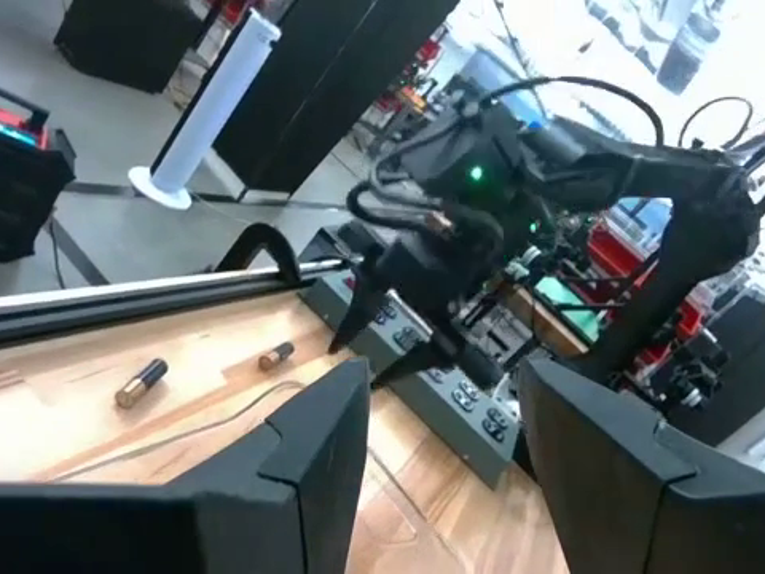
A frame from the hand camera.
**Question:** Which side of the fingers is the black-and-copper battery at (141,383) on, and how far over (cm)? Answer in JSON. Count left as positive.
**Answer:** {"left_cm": 20.2}

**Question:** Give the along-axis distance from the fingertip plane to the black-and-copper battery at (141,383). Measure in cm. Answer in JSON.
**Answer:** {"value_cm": 22.9}

